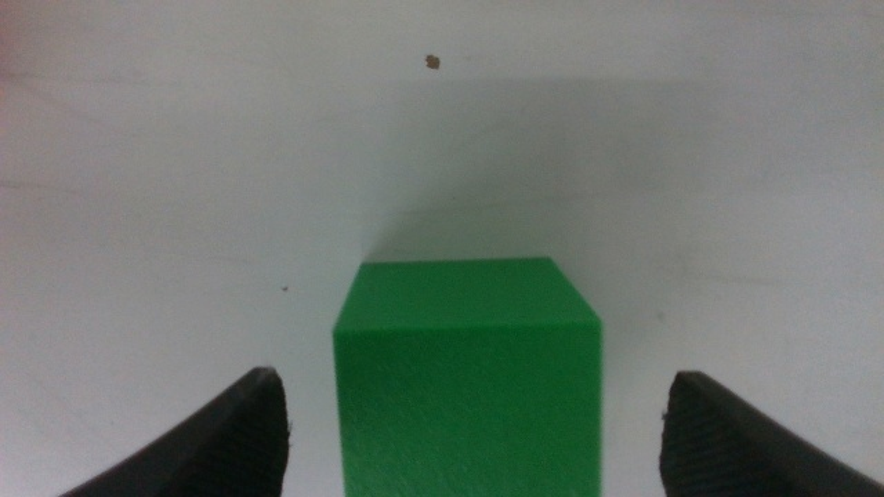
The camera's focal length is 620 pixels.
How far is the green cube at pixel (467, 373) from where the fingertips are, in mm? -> 8 mm.
